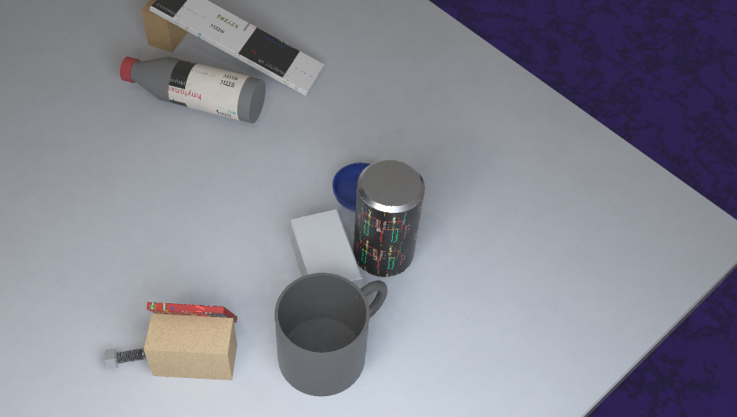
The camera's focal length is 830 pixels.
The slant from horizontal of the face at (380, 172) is 0°.
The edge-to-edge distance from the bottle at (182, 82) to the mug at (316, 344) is 27 centimetres.
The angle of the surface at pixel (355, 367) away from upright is 0°.
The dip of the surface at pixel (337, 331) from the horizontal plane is 0°.
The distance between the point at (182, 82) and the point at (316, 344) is 36 centimetres.
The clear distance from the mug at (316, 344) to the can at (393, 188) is 4 centimetres.
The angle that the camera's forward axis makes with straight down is 37°.
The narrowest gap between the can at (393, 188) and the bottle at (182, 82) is 20 centimetres.
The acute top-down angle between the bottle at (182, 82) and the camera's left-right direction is 16°.
